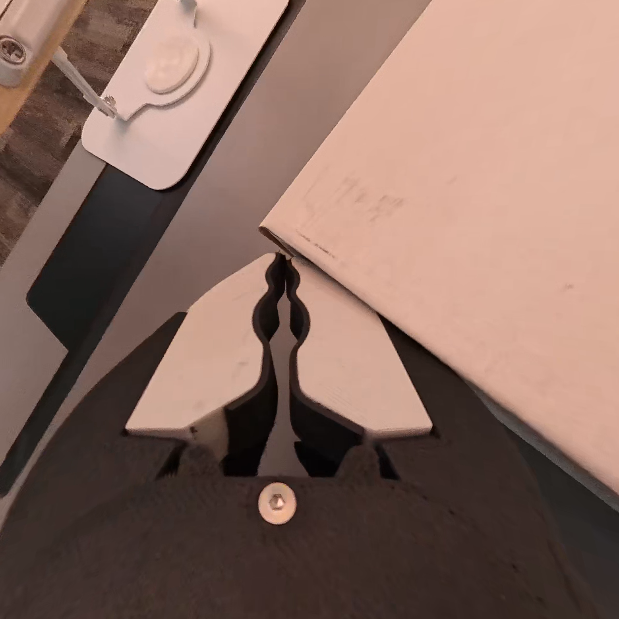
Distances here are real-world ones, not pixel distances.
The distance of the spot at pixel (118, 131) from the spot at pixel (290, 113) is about 7 in.
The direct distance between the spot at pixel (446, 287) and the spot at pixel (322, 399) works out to 2 in.
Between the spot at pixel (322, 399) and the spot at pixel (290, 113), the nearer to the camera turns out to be the spot at pixel (322, 399).
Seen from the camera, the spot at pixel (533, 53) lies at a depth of 4 in.
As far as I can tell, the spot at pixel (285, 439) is 9 in from the camera.
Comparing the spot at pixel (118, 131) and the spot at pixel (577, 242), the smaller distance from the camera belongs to the spot at pixel (577, 242).
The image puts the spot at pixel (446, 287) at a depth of 3 in.
